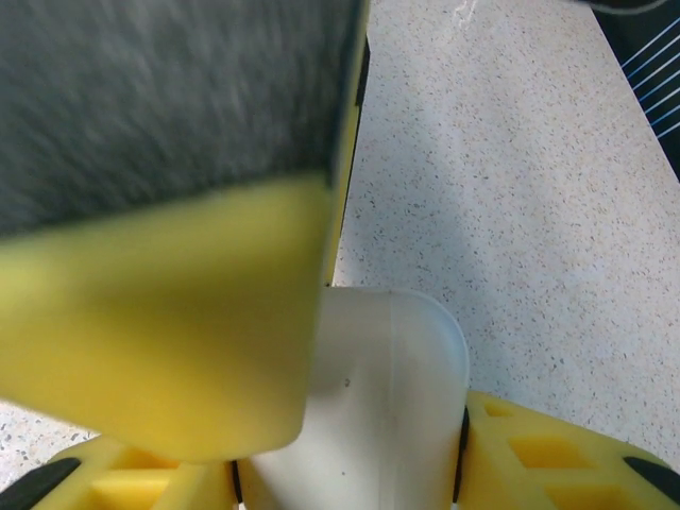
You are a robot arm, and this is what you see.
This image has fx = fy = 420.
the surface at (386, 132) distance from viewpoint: 37 cm.
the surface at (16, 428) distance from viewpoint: 22 cm.
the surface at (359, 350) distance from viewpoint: 7 cm.
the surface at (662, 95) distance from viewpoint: 50 cm.
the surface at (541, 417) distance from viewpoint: 8 cm.
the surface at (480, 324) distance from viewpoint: 32 cm.
